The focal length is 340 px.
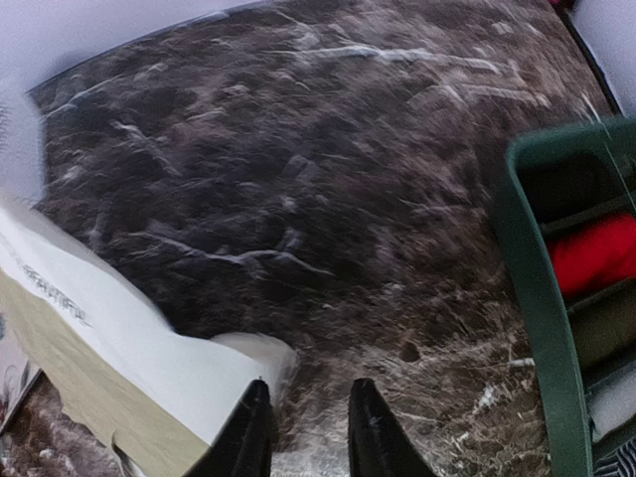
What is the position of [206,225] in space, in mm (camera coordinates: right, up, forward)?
(-105, 14, 339)

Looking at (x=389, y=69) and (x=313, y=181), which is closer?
(x=313, y=181)

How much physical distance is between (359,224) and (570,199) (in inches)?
7.48

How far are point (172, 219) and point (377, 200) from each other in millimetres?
216

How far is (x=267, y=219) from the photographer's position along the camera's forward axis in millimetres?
327

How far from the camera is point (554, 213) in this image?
22.0 centimetres

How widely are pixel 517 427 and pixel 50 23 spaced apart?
2.834 ft

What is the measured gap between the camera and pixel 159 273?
333 mm

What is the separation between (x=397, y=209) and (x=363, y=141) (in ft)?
0.27

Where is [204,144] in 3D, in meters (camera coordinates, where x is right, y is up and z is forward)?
(-0.122, 0.109, 0.373)

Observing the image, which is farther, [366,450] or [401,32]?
[401,32]

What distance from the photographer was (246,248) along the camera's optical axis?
0.32m

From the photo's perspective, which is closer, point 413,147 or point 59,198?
point 413,147

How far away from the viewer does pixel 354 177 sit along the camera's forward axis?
1.058 ft

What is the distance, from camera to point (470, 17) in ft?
1.20

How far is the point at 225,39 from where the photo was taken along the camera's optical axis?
0.43 meters

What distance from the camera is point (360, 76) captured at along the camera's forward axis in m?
0.36

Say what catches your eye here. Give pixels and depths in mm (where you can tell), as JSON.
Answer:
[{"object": "red roll", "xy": [596, 253], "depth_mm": 199}, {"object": "cream waistband", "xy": [120, 329]}, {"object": "green organiser", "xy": [526, 269], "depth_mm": 226}]
